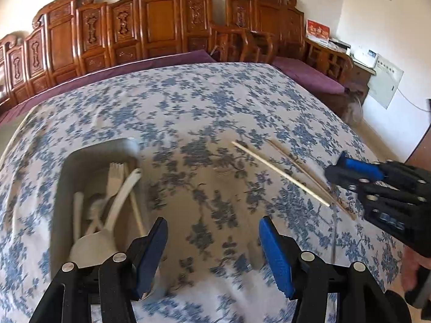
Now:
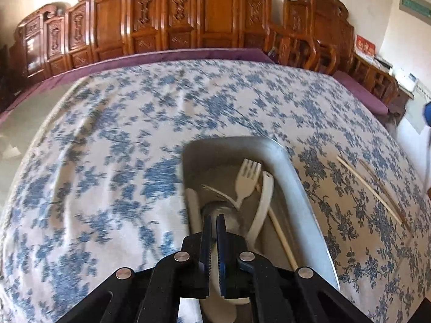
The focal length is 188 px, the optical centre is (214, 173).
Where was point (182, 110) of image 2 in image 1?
[93, 126]
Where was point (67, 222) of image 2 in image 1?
[13, 224]
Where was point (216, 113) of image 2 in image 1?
[118, 123]
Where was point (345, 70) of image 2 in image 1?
[298, 57]
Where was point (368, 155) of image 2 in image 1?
[286, 134]
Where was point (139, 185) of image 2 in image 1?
[53, 191]
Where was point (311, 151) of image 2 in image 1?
[200, 141]
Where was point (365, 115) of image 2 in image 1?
[297, 95]
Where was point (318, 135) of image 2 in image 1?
[216, 123]
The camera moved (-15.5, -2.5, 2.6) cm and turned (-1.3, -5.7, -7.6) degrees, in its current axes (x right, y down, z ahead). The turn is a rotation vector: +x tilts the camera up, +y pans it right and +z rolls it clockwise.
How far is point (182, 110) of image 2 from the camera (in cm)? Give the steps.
Same point in image 1: (93, 126)
Lens distortion: too large to triangulate
Depth ≈ 33.9 cm
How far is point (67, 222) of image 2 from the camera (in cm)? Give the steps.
Same point in image 1: (13, 224)
Lens distortion: too large to triangulate
Depth ≈ 18.6 cm
